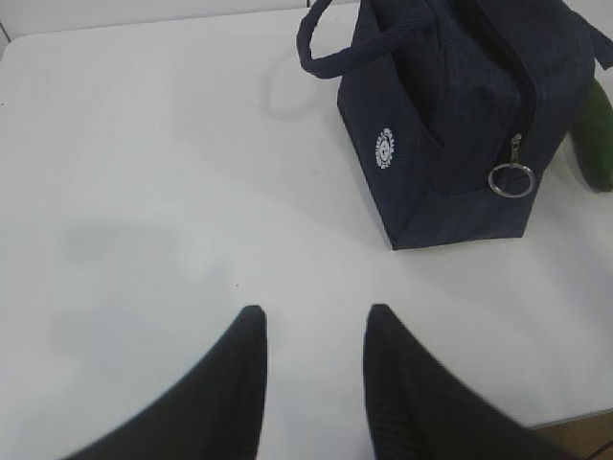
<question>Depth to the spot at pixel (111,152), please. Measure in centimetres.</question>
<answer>About 46.7 centimetres.</answer>
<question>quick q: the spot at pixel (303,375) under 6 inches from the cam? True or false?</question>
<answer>false</answer>
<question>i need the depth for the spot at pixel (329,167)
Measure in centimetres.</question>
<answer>About 45.8 centimetres.</answer>
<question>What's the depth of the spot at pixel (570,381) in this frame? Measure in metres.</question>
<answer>It's 0.336 metres away.</answer>
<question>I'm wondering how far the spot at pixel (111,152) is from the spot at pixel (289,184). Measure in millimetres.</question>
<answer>Approximately 180 millimetres.</answer>
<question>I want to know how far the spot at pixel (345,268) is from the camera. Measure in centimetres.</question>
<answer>Depth: 38.9 centimetres.</answer>
